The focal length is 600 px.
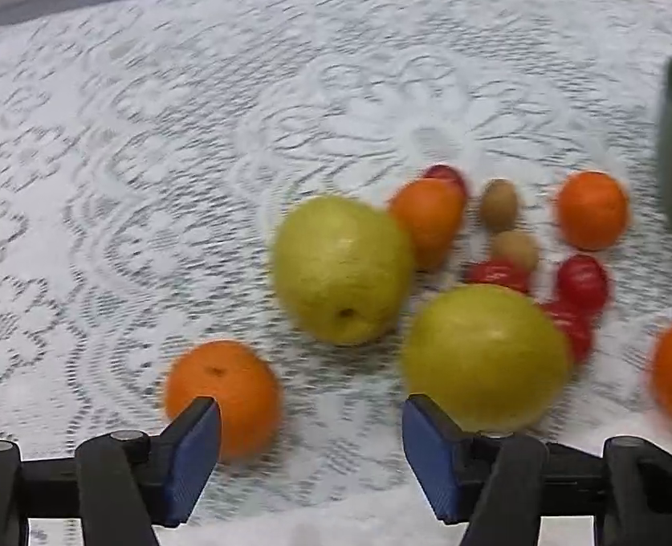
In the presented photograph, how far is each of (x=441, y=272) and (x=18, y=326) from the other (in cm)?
21.8

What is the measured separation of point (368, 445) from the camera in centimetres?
24.3

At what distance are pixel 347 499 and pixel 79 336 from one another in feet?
0.487

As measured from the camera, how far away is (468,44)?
1.522 feet

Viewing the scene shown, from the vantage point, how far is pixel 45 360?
261mm

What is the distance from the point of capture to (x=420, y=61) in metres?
0.441

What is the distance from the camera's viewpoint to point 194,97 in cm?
40.2

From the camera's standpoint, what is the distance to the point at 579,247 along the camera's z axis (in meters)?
0.314

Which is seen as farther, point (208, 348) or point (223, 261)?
point (223, 261)

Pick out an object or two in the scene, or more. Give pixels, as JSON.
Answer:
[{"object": "orange", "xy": [221, 397]}]

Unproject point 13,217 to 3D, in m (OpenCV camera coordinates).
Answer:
(-0.192, -0.033, 0.320)

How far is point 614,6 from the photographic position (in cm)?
54.7

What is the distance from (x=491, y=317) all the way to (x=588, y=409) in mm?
84

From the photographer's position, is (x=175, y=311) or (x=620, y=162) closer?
(x=175, y=311)

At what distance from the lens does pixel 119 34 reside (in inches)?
18.37

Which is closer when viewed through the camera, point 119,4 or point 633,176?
point 633,176

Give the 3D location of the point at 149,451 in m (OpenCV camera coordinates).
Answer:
(-0.035, 0.034, 0.107)

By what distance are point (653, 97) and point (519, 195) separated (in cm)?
22.5
